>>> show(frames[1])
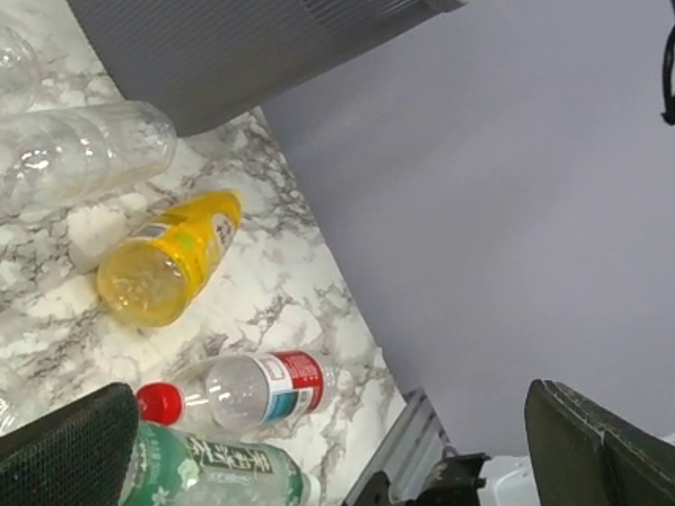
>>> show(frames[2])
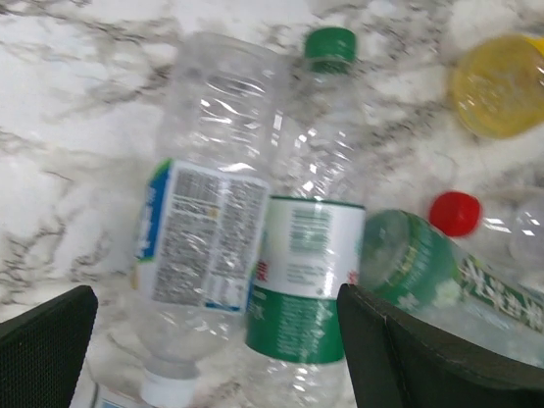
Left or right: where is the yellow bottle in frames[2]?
right

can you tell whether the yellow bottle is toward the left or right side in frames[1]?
left

